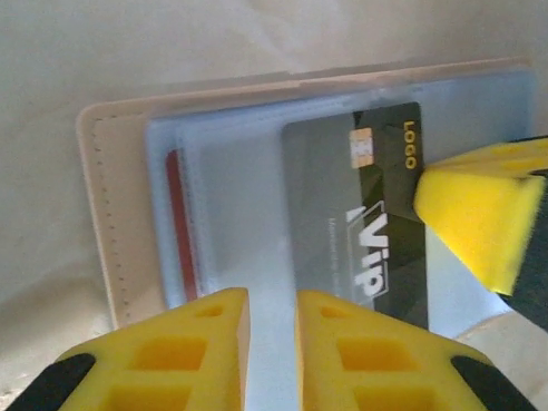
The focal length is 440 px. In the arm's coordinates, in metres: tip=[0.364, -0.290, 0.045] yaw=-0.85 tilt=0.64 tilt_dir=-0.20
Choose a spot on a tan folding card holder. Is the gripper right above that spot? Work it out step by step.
Tan folding card holder: pixel (111, 127)
Going straight down, the gripper lands at: (227, 276)
Error right in the image ≈ -0.027 m
Error up in the image ≈ 0.038 m
Image right, in the arm's axes = (cos(yaw), sin(yaw)) = (cos(-0.85), sin(-0.85)) = (0.660, -0.751)
Image up, in the arm's axes = (-sin(yaw), cos(yaw)) = (0.751, 0.660)
Move = error right × image right + error up × image up = -0.027 × (0.660, -0.751) + 0.038 × (0.751, 0.660) = (0.011, 0.045) m
Goal = tip + move = (0.364, -0.290) + (0.011, 0.045) = (0.375, -0.245) m
Distance to move = √(0.011² + 0.045²) = 0.046 m
Lined up (within 0.02 m)? 0.046 ≥ 0.02, so no
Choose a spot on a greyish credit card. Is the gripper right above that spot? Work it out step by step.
Greyish credit card: pixel (351, 164)
Going straight down, the gripper lands at: (227, 276)
Error right in the image ≈ 0.039 m
Error up in the image ≈ 0.027 m
Image right, in the arm's axes = (cos(yaw), sin(yaw)) = (cos(-0.85), sin(-0.85)) = (0.660, -0.751)
Image up, in the arm's axes = (-sin(yaw), cos(yaw)) = (0.751, 0.660)
Move = error right × image right + error up × image up = 0.039 × (0.660, -0.751) + 0.027 × (0.751, 0.660) = (0.046, -0.011) m
Goal = tip + move = (0.364, -0.290) + (0.046, -0.011) = (0.410, -0.301) m
Distance to move = √(0.046² + (-0.011)²) = 0.047 m
Lined up (within 0.02 m)? 0.047 ≥ 0.02, so no
